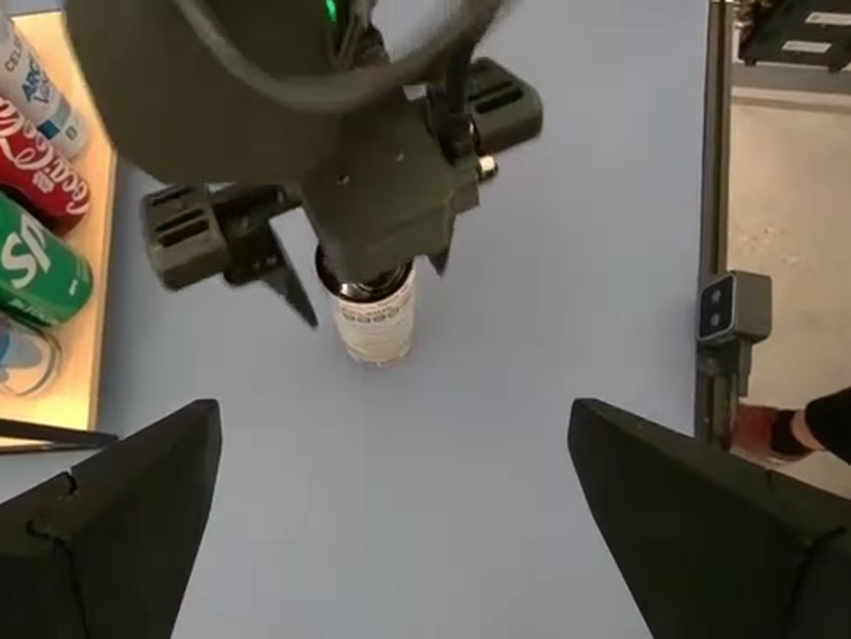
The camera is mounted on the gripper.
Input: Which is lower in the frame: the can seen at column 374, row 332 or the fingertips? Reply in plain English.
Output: The fingertips are lower in the frame.
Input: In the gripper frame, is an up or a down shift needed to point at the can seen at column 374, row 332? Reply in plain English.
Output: It's down.
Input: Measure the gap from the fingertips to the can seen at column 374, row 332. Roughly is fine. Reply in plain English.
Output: The can seen at column 374, row 332 is 10 inches away.
